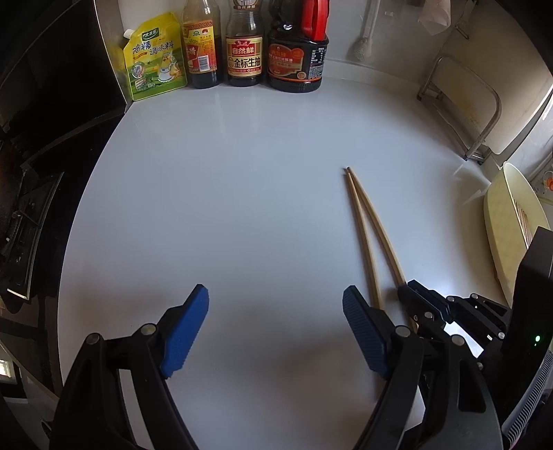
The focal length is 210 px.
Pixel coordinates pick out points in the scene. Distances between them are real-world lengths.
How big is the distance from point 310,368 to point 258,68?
416 millimetres

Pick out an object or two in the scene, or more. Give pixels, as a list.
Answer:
- dark stove [23, 194]

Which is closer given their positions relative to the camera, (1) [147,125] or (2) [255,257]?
(2) [255,257]

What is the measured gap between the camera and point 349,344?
152 mm

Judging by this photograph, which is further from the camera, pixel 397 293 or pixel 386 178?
pixel 386 178

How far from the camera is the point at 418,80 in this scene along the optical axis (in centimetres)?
32.6

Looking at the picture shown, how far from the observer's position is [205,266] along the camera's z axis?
17.6 centimetres

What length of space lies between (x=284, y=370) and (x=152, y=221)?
0.609 ft

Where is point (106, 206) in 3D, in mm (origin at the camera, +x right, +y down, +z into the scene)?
(-206, -31, 197)

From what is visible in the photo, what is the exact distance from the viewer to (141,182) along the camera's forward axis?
0.212 metres

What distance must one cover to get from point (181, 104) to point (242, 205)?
0.244 m

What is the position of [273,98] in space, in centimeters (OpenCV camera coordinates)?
(-0.3, -21.4, 29.4)

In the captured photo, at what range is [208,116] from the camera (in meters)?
0.267

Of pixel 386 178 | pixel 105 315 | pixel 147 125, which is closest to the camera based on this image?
pixel 105 315

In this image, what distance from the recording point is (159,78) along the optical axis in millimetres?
280

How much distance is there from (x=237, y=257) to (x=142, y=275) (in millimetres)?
94

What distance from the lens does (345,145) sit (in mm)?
251

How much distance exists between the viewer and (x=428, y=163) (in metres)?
0.255
